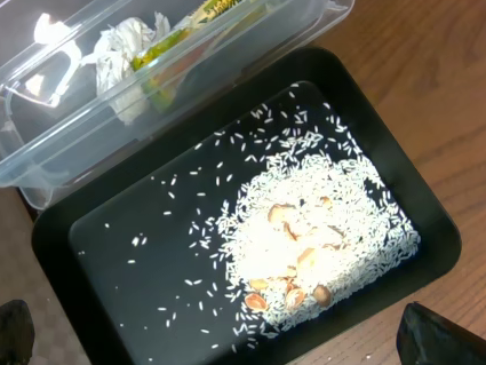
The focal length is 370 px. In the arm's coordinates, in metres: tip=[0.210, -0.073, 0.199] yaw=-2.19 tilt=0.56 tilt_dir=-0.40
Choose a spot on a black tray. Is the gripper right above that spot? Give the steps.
Black tray: pixel (105, 287)
Going straight down, the gripper lands at: (246, 271)
Offset right in the image ≈ -0.119 m
Offset up in the image ≈ -0.016 m
Image right, in the arm's axes = (cos(yaw), sin(yaw)) = (cos(-2.19), sin(-2.19)) = (-0.580, -0.814)
Image up, in the arm's axes = (-sin(yaw), cos(yaw)) = (0.814, -0.580)
Move = offset right × image right + offset up × image up = -0.119 × (-0.580, -0.814) + (-0.016) × (0.814, -0.580) = (0.056, 0.106) m
Goal = tip + move = (0.210, -0.073) + (0.056, 0.106) = (0.266, 0.033) m
Distance to move = √(0.056² + 0.106²) = 0.120 m
Lined up (within 0.02 m)? 0.120 ≥ 0.02, so no
